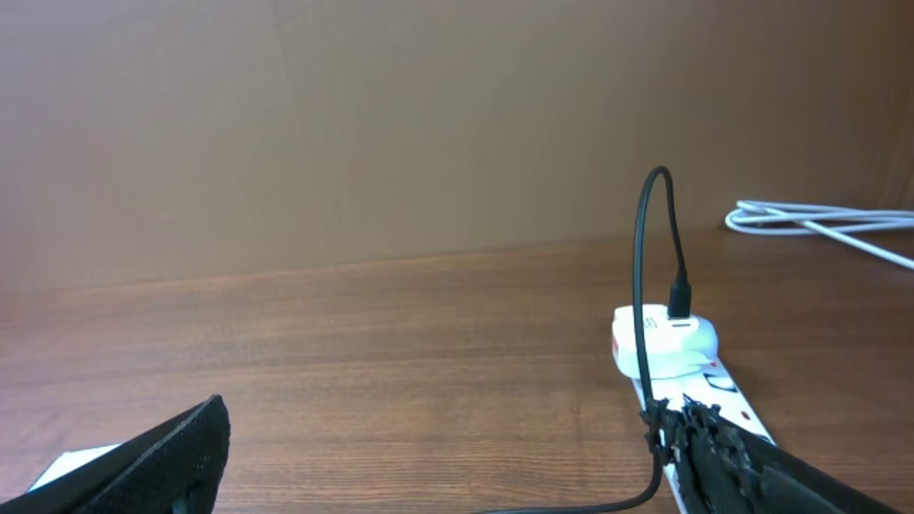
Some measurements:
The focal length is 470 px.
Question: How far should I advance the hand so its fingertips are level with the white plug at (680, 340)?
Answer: Around 20 cm

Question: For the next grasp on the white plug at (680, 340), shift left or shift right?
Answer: Right

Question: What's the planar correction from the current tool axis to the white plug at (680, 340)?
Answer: Right by 16 cm, down by 12 cm

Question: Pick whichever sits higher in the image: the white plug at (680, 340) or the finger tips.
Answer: The white plug at (680, 340)

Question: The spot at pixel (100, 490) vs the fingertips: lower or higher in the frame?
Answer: Lower

